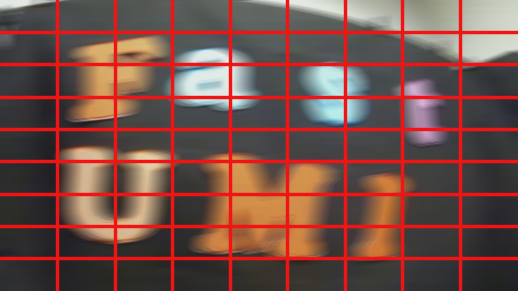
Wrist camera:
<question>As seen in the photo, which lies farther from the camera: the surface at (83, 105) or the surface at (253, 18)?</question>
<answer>The surface at (253, 18)</answer>
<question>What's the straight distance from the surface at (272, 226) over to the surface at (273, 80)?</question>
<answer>Roughly 18.5 inches</answer>
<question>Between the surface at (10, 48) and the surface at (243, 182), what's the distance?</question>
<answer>Roughly 38.7 inches</answer>
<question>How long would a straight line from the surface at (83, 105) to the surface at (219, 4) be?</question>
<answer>Roughly 23.2 inches</answer>
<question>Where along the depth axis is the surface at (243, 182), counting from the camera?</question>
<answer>Roughly 32.4 inches</answer>
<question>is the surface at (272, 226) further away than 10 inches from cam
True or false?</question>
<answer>True</answer>
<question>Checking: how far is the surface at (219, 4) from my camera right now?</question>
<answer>Roughly 37.1 inches</answer>
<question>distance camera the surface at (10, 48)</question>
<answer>Roughly 31.8 inches</answer>
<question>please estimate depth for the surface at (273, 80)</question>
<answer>Roughly 36.1 inches</answer>
